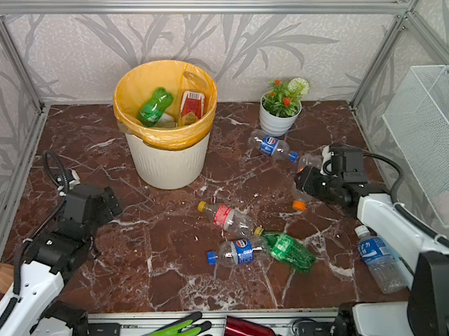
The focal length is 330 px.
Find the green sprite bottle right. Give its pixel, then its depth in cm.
(289, 250), 86.7 cm
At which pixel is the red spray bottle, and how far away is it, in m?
(239, 330), 0.726 m
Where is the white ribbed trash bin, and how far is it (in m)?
(159, 168), 0.904 m
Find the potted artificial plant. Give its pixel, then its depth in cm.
(280, 107), 103.6 cm
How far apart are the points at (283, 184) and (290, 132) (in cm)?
20.9
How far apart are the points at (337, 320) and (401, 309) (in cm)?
20.4
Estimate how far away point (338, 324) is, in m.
0.681
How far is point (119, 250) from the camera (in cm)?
88.8
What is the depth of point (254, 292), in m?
0.821
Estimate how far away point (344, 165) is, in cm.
71.1
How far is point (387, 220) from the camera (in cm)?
55.7
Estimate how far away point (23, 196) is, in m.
0.996
